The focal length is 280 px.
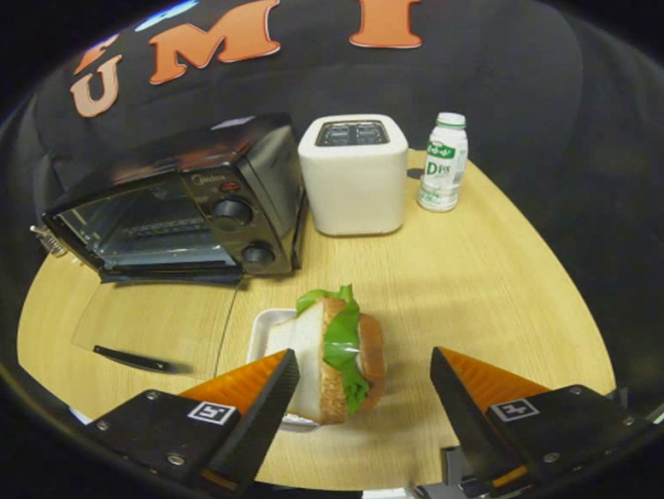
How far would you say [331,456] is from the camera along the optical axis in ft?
0.590

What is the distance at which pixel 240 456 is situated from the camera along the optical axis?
0.060m

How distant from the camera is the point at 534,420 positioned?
0.052 meters

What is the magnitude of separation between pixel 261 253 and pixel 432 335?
0.201 meters

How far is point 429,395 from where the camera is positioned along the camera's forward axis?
0.697 feet

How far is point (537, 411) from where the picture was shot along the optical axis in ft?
0.184

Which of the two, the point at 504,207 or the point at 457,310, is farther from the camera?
the point at 504,207

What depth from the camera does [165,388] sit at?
0.241 m

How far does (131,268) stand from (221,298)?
0.209 meters

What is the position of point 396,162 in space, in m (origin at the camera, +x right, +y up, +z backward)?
(0.067, 0.109, -0.283)

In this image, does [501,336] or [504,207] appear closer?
[501,336]

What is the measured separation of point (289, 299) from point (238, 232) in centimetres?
10.8

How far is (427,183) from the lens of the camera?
0.384 m

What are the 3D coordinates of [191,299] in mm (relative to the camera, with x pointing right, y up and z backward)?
(-188, -74, -335)

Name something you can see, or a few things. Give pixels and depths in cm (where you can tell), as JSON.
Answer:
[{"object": "small white plate", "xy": [263, 327], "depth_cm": 24.9}, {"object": "dark handle", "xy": [133, 359]}, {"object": "black toaster oven", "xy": [195, 197], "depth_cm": 23.1}, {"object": "white pop-up toaster", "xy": [355, 175], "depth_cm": 29.9}, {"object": "wooden table", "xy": [485, 282], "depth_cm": 29.9}, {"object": "sandwich", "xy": [344, 351]}]

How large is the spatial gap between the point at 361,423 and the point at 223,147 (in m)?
0.313

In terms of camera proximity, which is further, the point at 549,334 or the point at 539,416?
the point at 549,334

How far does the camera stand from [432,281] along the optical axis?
312mm
